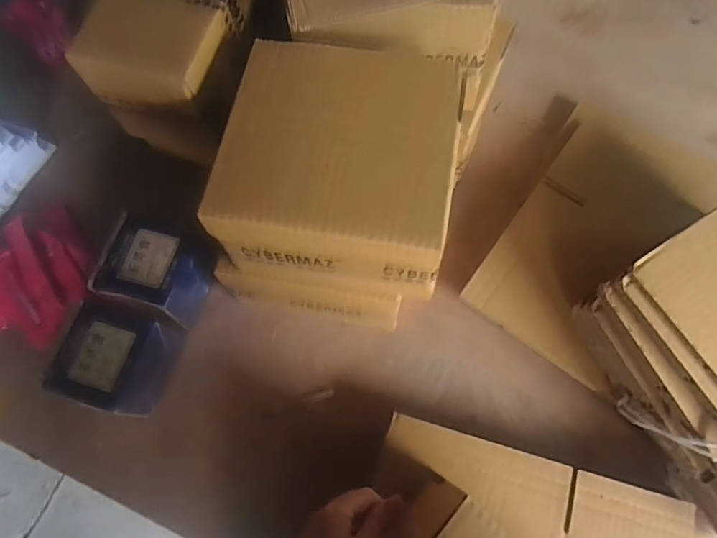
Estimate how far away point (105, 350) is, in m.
0.524
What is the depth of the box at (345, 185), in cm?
45.9
